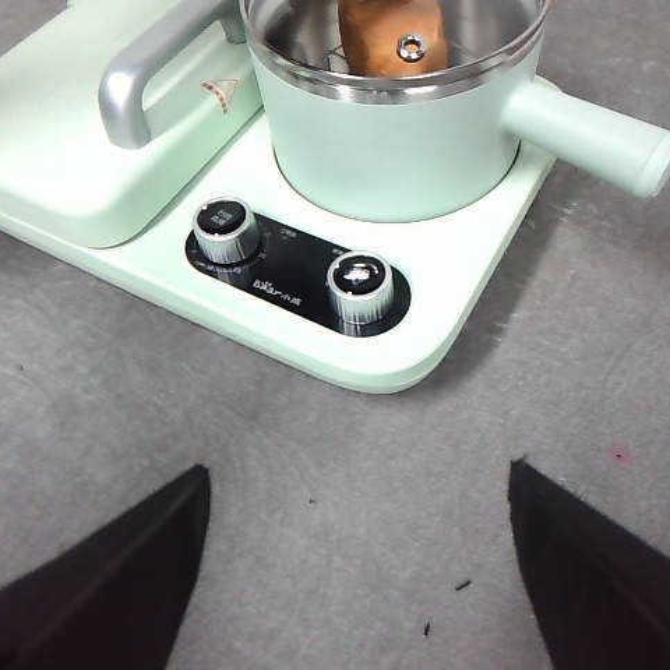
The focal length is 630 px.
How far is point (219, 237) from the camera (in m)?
0.334
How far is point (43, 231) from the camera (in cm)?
36.9
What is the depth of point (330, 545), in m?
0.316
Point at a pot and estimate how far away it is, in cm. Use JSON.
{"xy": [387, 141], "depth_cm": 31.2}
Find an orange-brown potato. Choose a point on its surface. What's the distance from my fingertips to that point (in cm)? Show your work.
Where the fingertips would meet: pixel (361, 483), depth ≈ 12.3 cm
Orange-brown potato: pixel (371, 39), depth ≈ 32.8 cm
Ahead = object depth - fingertip depth = 32.8 - 12.3 = 20.5 cm
Right of the fingertips ≈ 0.7 cm
Down from the fingertips ≈ -18.2 cm
Straight-line distance = √(ahead² + right² + down²) = √(20.5² + 0.7² + (-18.2)²) = 27.4 cm
